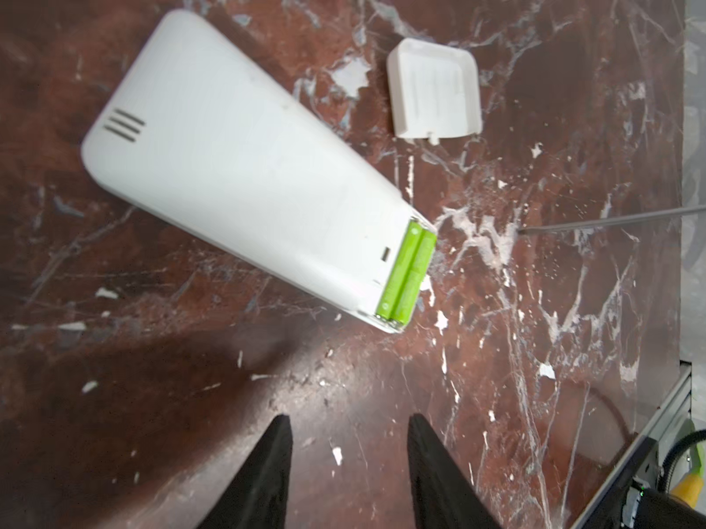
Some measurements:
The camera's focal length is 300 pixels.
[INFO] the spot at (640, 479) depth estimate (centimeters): 33
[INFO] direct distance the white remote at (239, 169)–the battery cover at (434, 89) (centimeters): 11
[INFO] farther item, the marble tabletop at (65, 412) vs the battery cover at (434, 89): battery cover
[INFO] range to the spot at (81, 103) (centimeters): 8
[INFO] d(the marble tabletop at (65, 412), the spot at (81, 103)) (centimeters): 8
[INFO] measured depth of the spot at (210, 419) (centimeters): 10
